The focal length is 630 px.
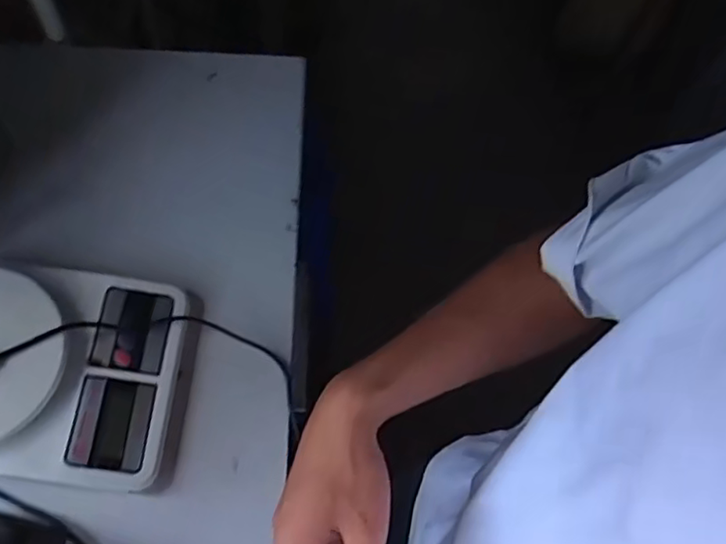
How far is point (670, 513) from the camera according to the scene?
10.05 inches

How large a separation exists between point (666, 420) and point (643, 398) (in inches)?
0.74

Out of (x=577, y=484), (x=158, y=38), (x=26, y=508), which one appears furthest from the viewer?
(x=158, y=38)

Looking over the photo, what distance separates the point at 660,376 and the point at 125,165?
51.6 centimetres

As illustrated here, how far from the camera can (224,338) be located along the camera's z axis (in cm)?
49.6

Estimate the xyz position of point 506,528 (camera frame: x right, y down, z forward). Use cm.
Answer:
(8.2, 15.0, 37.3)

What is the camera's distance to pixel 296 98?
64.0 cm

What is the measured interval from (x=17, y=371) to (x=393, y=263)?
2.332 feet

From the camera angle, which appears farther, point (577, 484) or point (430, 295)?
point (430, 295)

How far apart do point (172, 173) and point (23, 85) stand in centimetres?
16.2

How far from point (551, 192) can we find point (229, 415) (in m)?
0.696

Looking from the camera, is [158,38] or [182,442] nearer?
[182,442]

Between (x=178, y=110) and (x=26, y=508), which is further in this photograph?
(x=178, y=110)

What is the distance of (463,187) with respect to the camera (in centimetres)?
95.8

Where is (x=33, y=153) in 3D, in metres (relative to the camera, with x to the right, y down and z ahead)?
(-0.316, -0.114, 0.571)

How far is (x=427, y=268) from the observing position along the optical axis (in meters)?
1.076

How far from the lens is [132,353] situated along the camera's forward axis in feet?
1.557

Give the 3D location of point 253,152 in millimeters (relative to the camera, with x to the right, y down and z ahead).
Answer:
(-114, -124, 643)

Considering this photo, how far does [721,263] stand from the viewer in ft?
0.864

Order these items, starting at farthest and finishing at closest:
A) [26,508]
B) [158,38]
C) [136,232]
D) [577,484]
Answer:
[158,38]
[136,232]
[26,508]
[577,484]

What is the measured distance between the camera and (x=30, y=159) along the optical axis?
1.863 ft

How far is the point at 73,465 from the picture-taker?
0.429 metres
